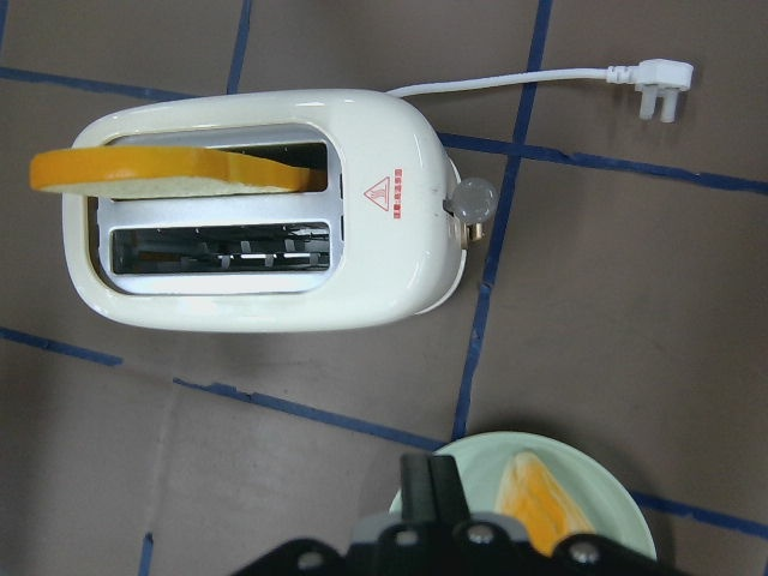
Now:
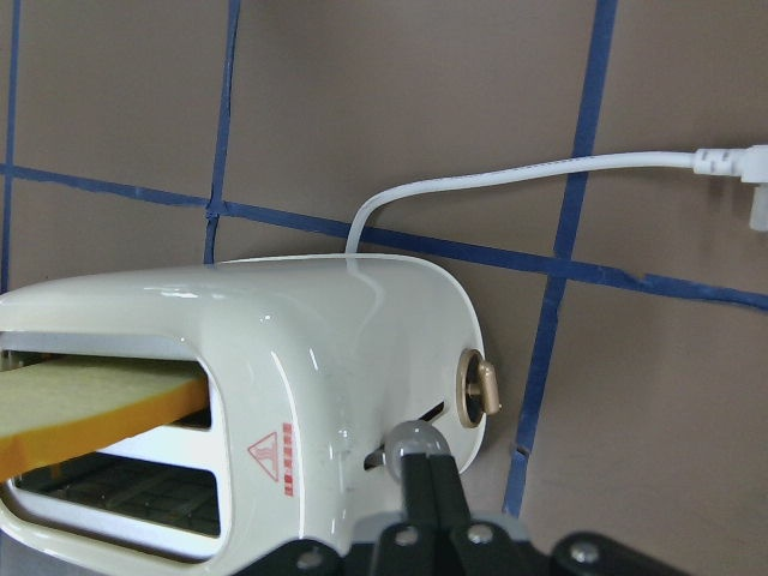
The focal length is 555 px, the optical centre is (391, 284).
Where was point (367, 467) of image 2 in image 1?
[443, 207]
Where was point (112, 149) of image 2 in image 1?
[120, 54]
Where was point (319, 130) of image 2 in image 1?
[330, 46]
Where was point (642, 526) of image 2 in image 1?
[571, 328]
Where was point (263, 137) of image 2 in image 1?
[278, 49]
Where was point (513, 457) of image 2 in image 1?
[480, 291]
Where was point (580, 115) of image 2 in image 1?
[532, 45]
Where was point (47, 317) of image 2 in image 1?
[179, 118]
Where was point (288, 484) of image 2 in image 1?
[397, 210]
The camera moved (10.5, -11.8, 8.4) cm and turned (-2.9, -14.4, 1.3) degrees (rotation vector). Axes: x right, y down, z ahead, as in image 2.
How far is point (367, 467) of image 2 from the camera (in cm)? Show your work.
Match in image 1: (443, 207)
Lens distortion: small
Without the rotation = (443, 207) rotated by (2.9, 14.4, -1.3) degrees = (589, 170)
Shift in y = 170 - 467 = -297 px
Pixels from centre = 170 - 284 = -114 px
Depth = (focal length * move down - pixels from centre * move ahead) / shift = (555 * (-11.8) - (-114) * 8.4) / (-297) = (-6549 - (-957.6)) / (-297) = -5591.4 / (-297) = 18.8 cm
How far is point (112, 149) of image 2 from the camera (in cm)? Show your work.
Match in image 1: (120, 54)
Lens distortion: small
Without the rotation = (120, 54) rotated by (2.9, 14.4, -1.3) degrees = (268, 46)
Shift in x = 268 - 112 = 156 px
Pixels from centre = 268 - 391 = -123 px
Depth = (focal length * move right - pixels from centre * move ahead) / shift = (555 * 10.5 - (-123) * 8.4) / 156 = (5827.5 - (-1033.2)) / 156 = 6860.7 / 156 = 44.0 cm
